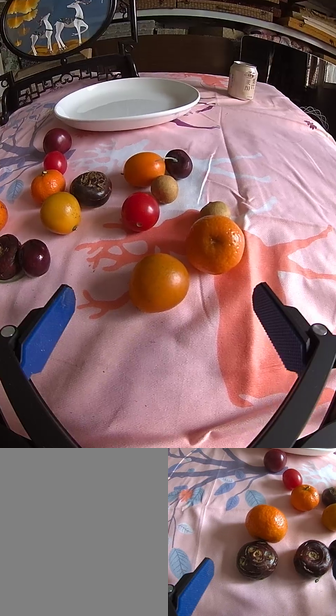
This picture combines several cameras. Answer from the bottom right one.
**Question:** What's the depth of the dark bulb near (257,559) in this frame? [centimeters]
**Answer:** 13.5 centimeters

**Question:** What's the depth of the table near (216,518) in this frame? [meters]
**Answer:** 0.184 meters

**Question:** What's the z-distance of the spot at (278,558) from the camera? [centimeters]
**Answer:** 15.7 centimeters

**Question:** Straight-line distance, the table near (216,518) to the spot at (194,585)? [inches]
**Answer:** 4.4 inches

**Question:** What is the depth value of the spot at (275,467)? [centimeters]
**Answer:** 21.7 centimeters

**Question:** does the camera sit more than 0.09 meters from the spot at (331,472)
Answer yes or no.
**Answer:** yes

